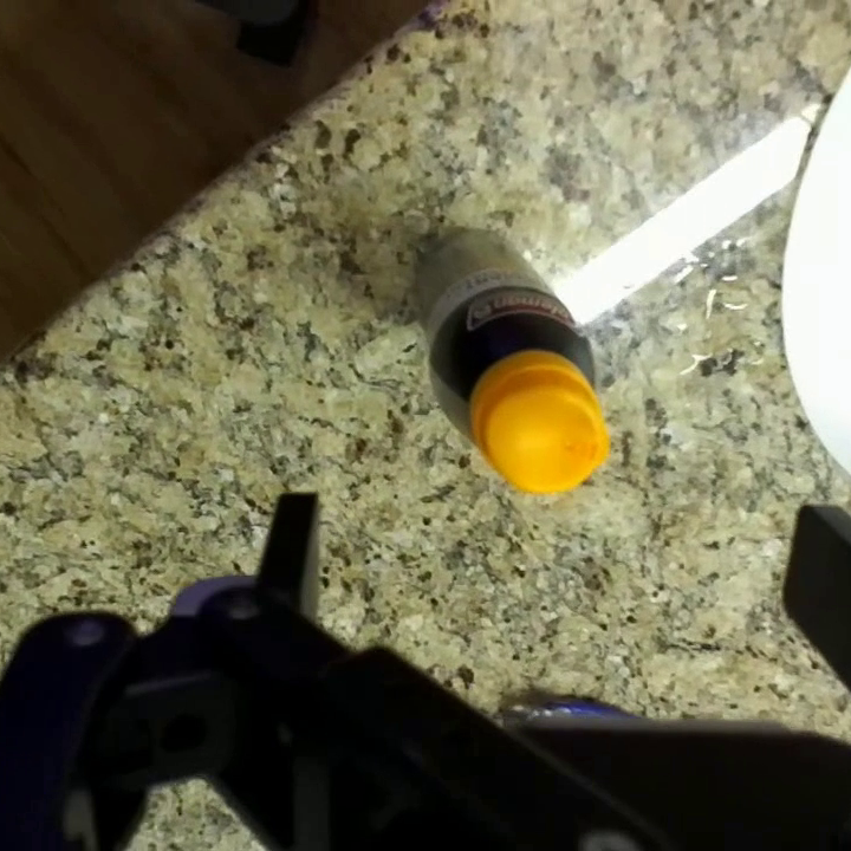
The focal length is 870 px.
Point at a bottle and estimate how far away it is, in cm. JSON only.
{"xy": [511, 350], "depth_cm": 23.8}
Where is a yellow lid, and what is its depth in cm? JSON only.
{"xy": [537, 411], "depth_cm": 21.7}
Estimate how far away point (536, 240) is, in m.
0.398
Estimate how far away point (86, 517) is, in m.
0.442
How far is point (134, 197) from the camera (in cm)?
123.0
